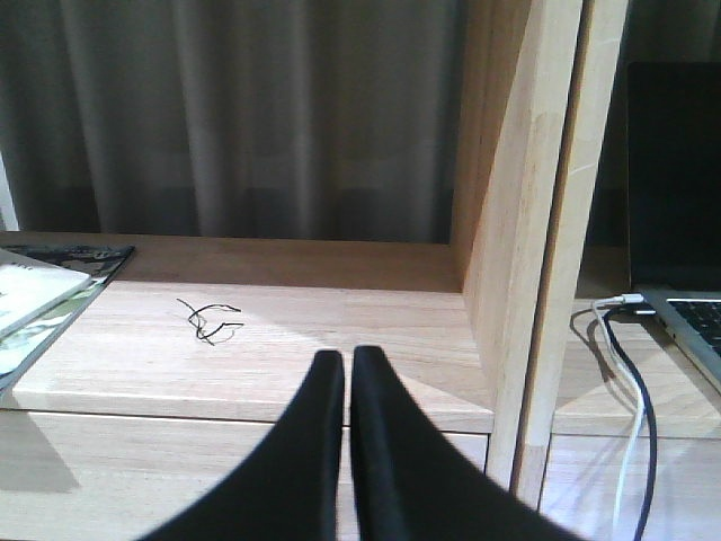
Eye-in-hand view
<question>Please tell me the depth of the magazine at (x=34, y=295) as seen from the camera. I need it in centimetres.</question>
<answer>49.8 cm.</answer>
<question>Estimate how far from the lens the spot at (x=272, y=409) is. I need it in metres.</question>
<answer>0.386 m.</answer>
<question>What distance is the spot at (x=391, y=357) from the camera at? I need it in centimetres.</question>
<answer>43.5 cm.</answer>
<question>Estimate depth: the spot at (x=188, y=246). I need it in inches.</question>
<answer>25.7 in.</answer>
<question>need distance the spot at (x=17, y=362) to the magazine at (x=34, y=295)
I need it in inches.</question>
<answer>3.9 in.</answer>
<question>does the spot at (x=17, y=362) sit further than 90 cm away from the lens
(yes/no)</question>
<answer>No.</answer>
